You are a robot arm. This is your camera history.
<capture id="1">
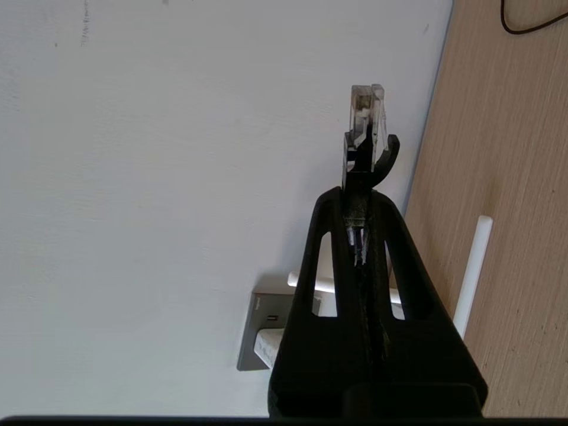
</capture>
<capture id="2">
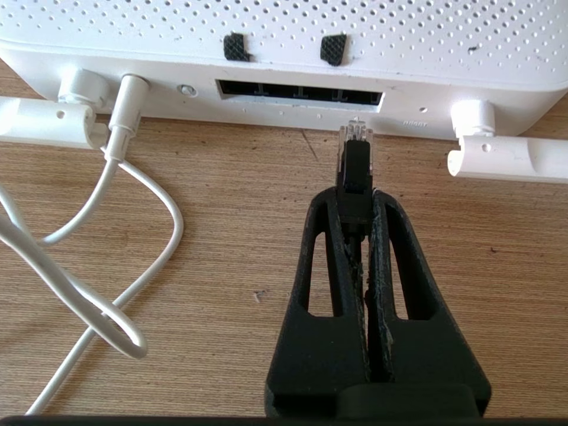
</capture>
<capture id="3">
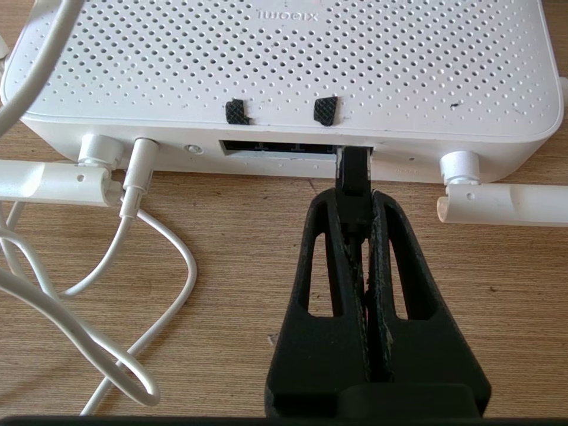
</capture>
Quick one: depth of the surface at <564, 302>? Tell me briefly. Depth: 5.3 inches.
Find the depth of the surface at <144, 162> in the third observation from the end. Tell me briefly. The surface at <144, 162> in the third observation from the end sits about 14.4 inches away.
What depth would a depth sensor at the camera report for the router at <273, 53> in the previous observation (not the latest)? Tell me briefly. It's about 4.8 inches away.
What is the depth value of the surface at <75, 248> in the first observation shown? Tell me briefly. Roughly 13.9 inches from the viewpoint.
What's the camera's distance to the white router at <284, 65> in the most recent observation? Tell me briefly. The depth is 5.6 inches.
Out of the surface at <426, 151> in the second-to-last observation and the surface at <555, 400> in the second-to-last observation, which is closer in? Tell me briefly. The nearer one is the surface at <555, 400> in the second-to-last observation.
